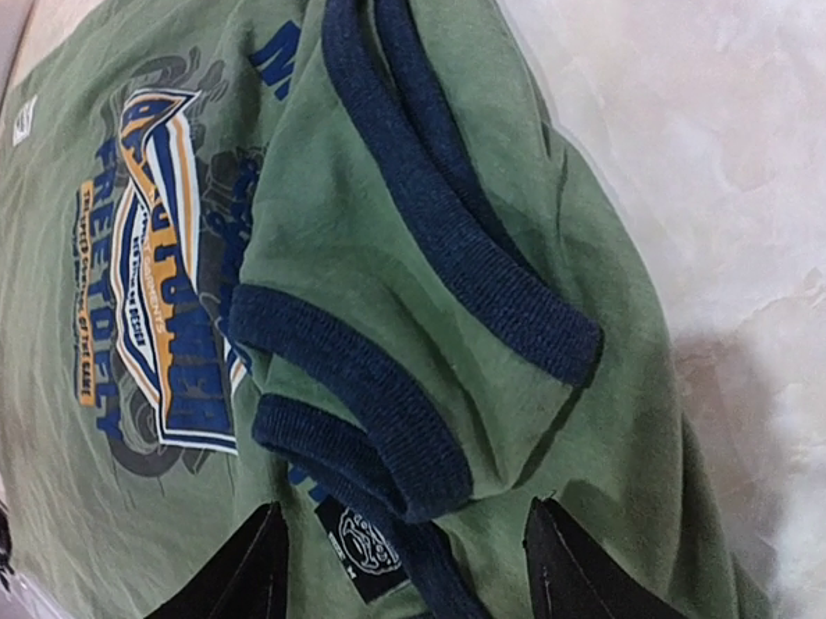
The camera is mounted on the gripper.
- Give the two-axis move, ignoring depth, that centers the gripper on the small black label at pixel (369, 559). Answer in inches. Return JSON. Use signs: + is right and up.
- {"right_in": -0.5, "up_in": -2.1}
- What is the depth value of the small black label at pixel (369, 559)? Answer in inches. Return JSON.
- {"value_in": 5.4}
